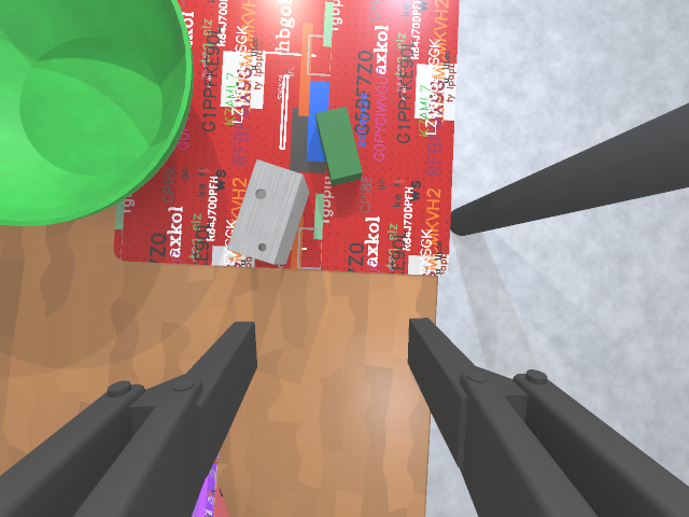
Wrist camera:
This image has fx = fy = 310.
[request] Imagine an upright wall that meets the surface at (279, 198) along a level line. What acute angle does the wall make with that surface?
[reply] 90 deg
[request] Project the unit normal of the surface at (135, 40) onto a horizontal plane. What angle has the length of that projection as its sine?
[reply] 38 deg
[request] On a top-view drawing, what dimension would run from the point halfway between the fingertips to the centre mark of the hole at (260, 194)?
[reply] 4.0 inches
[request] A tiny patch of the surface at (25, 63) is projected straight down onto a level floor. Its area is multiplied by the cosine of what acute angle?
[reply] 38 deg
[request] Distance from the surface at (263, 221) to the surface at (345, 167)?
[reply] 3.6 inches
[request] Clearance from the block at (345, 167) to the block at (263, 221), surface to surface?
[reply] 0.9 inches
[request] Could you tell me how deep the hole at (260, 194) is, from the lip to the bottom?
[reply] 0.2 inches
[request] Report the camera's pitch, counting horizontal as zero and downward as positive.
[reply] 88 deg
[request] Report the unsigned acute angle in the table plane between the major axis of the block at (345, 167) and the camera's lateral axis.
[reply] 76 deg
